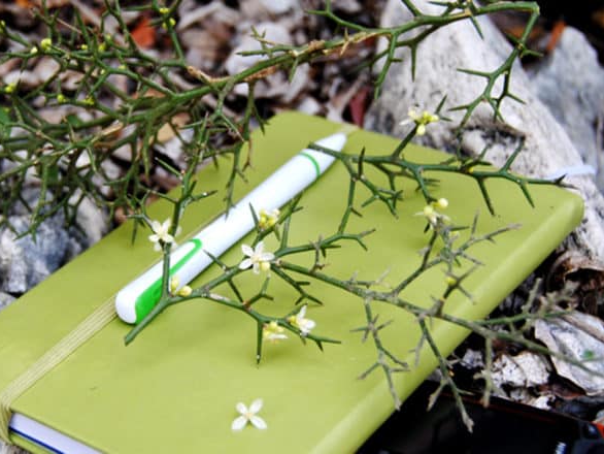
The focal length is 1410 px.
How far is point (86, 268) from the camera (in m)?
0.619
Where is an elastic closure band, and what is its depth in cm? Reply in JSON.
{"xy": [74, 342], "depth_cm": 57.1}
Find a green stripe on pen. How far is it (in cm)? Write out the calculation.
Pixel: (157, 285)
Opposite edges: (136, 322), (199, 239)
Apparent span = sqrt((199 - 136)**2 + (322 - 239)**2) = 104 px
Real span ~ 4.2 cm
Depth = focal length * real span / apparent span = 1410 * 4.2 / 104 = 56.9 cm
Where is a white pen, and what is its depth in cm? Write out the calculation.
Pixel: (228, 229)
Opposite edges: (119, 314), (345, 136)
Apparent span = sqrt((345 - 119)**2 + (314 - 136)**2) = 288 px
Real span ~ 12.4 cm
Depth = focal length * real span / apparent span = 1410 * 12.4 / 288 = 60.7 cm
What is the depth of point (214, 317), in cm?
57.9
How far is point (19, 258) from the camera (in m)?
0.664
